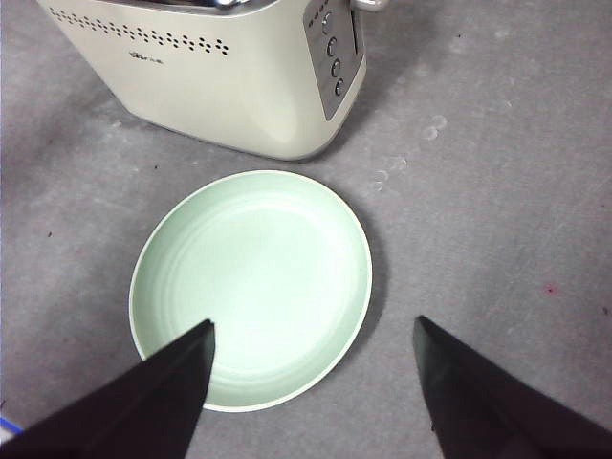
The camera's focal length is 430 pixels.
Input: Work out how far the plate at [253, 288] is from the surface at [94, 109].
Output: My estimate is 30.6 cm.
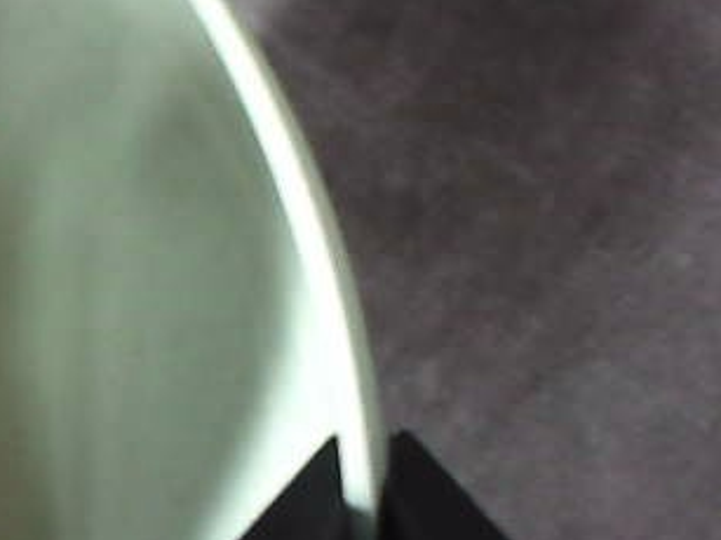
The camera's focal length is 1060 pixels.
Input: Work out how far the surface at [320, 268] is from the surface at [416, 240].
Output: My estimate is 14.1 cm.
